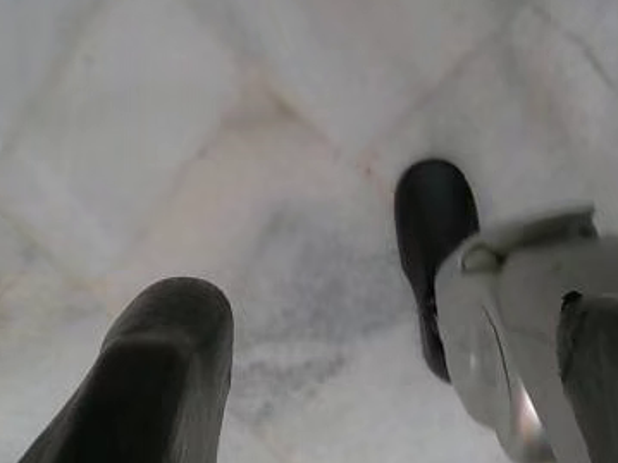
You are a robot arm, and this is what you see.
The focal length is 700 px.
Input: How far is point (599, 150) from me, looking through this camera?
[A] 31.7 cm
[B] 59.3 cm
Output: B
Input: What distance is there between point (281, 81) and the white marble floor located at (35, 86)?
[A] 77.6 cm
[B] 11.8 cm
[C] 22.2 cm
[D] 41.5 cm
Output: C
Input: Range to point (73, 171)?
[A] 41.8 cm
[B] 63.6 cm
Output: B
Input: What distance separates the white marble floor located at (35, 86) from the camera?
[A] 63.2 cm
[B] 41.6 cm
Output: A
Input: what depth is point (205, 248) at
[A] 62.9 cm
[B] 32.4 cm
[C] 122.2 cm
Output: A
